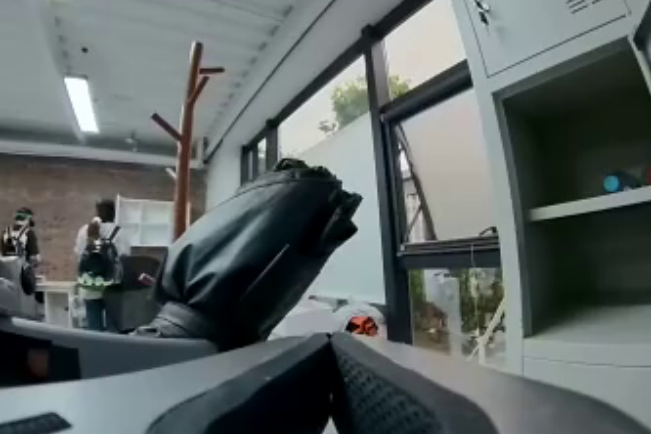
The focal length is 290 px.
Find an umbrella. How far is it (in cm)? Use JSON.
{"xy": [255, 251], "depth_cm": 16.8}
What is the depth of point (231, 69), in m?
2.651
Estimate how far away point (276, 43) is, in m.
2.225
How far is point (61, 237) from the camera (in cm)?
316.1
